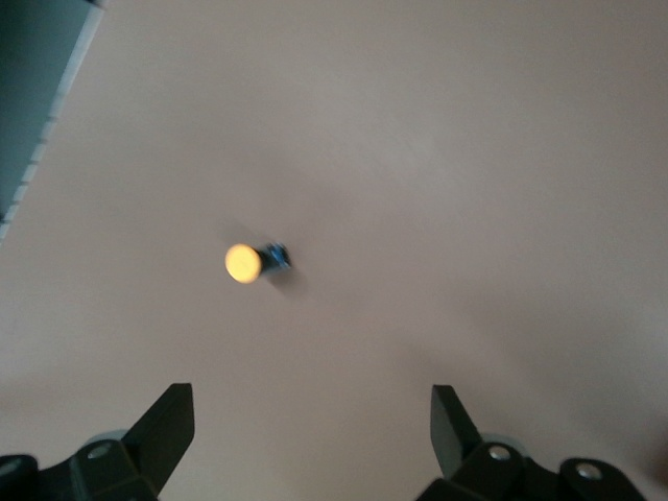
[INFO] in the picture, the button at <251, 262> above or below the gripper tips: above
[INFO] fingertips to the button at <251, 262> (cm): 27.3
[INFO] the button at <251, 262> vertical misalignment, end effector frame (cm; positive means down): -3.2
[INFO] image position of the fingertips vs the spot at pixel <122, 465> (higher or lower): higher
